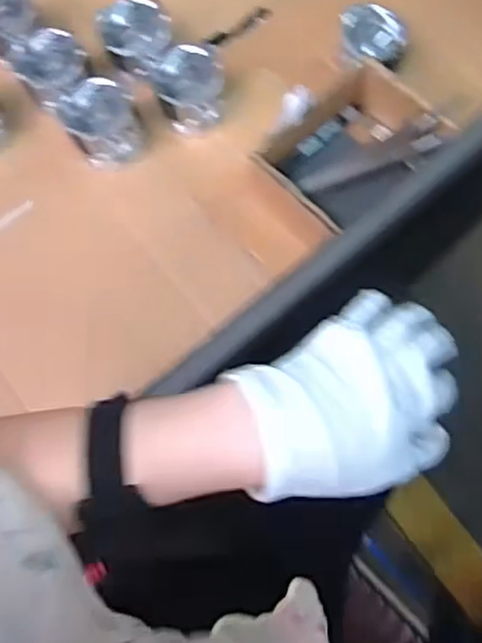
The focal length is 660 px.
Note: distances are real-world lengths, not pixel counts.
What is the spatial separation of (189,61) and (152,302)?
290mm

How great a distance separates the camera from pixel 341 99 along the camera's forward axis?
0.791 m

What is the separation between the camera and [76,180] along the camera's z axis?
32.10 inches

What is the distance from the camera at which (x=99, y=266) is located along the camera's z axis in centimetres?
80.2

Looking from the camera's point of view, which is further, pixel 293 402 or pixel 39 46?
pixel 39 46

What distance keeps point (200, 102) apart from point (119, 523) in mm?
461

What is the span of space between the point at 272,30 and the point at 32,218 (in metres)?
0.400

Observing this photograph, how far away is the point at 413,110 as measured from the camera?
28.18 inches

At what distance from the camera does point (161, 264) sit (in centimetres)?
79.7

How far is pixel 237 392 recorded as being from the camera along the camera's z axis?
13.51 inches

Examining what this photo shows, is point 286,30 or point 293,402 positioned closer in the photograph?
point 293,402

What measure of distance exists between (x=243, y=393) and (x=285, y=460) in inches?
1.53

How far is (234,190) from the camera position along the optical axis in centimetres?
79.4

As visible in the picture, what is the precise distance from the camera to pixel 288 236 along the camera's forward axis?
0.761 m

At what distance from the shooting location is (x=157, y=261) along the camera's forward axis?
0.799 m

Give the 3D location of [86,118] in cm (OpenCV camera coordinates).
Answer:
(-18.2, -24.1, 77.7)

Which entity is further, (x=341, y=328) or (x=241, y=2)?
(x=241, y=2)

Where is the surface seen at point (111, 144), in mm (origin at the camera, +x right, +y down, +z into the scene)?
(-147, -204, 752)

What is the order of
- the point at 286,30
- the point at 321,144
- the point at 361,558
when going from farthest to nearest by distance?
the point at 286,30 → the point at 321,144 → the point at 361,558

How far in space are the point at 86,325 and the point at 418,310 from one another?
0.451 meters

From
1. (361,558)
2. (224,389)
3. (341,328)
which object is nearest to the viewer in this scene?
(224,389)

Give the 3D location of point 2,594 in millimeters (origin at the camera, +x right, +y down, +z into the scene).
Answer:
(-92, 105, 289)

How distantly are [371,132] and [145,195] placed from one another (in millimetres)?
290
